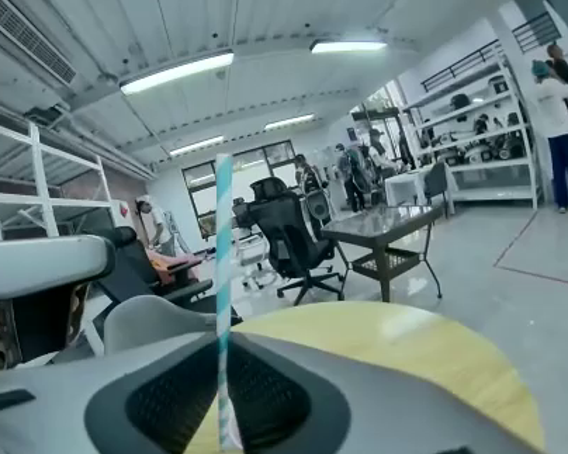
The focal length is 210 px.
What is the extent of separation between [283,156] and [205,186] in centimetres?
178.7

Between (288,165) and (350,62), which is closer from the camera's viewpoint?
(350,62)

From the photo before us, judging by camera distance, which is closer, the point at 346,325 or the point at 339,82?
the point at 346,325

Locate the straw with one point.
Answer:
(222, 273)

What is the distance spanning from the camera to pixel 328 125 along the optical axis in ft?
15.870

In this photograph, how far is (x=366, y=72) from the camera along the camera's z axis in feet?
11.700

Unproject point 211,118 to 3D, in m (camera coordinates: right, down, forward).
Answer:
(-1.241, -1.991, 3.441)

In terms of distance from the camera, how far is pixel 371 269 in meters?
1.329

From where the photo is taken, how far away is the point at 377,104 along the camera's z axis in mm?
4767

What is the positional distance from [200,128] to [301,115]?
2.144 meters

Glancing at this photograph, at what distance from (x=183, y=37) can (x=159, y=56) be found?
334mm

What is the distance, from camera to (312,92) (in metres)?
3.872

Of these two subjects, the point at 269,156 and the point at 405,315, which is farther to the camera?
the point at 269,156

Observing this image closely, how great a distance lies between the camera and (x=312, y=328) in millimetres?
409

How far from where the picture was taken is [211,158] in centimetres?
408.3

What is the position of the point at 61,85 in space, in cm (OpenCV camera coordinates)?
(-183.5, -127.5, 96.9)

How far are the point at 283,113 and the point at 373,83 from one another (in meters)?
1.975

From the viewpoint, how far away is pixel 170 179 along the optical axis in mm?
3881
